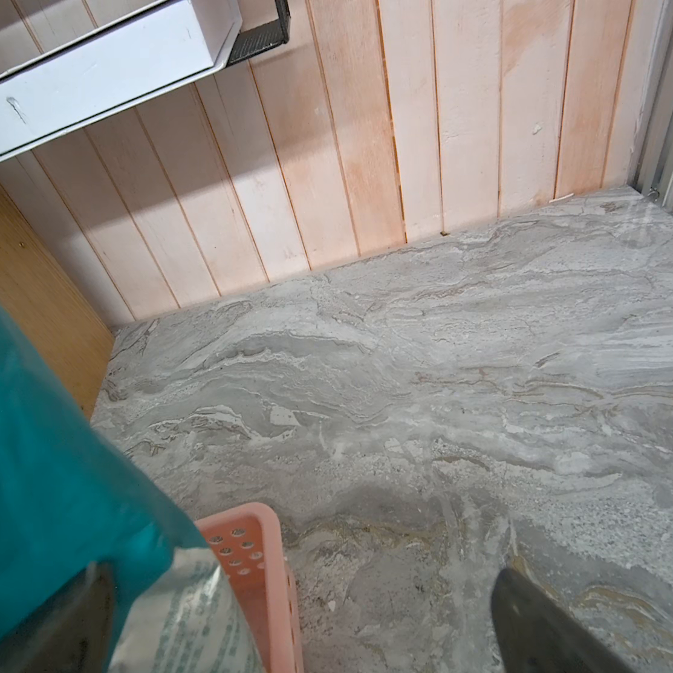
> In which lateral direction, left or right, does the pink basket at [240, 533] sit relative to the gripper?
left
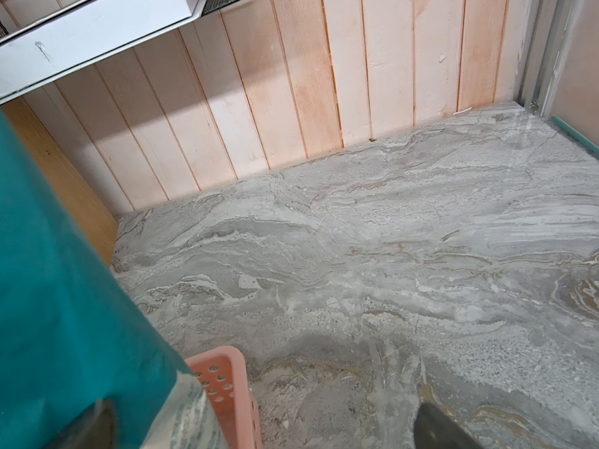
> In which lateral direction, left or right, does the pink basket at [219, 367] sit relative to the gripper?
left
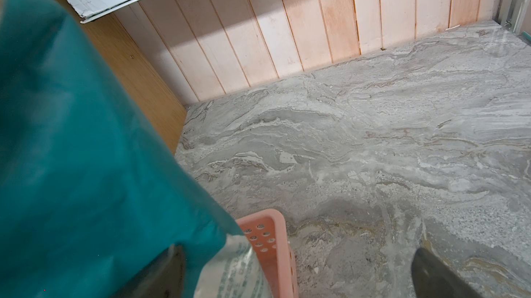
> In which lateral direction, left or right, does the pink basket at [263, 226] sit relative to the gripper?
left
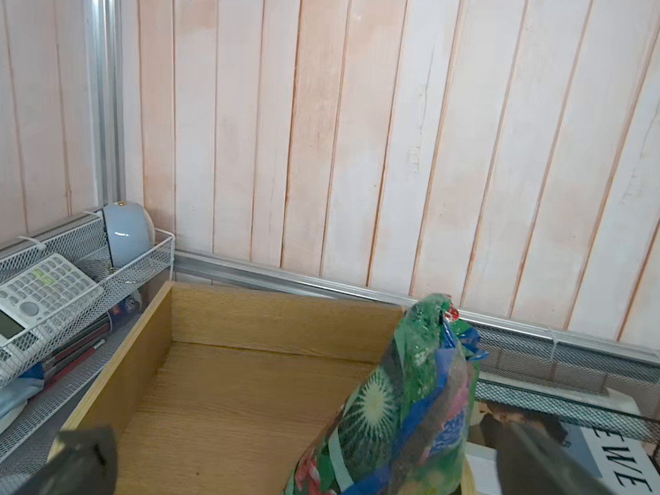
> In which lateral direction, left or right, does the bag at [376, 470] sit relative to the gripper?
right
